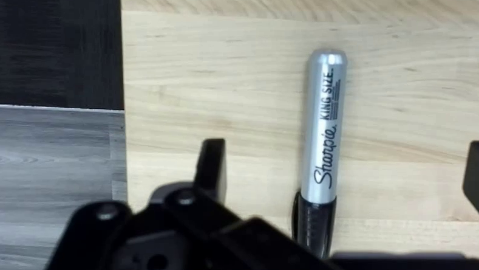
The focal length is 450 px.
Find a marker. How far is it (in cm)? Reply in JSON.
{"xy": [326, 64], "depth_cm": 24.1}
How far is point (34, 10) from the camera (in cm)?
105.0
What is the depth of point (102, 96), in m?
1.133
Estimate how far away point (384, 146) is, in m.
0.278
